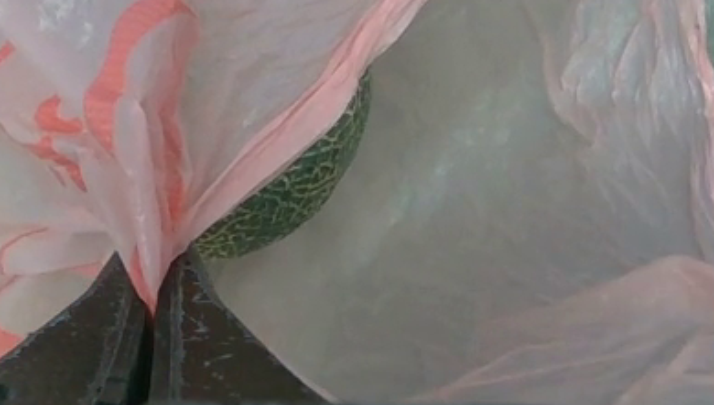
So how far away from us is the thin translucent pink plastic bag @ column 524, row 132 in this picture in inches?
13.6 in

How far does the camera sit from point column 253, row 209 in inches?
9.8 in

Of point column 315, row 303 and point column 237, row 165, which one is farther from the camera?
Point column 315, row 303

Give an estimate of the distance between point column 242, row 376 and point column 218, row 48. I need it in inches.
2.6 in

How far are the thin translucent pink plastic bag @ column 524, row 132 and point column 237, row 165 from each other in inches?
9.2 in

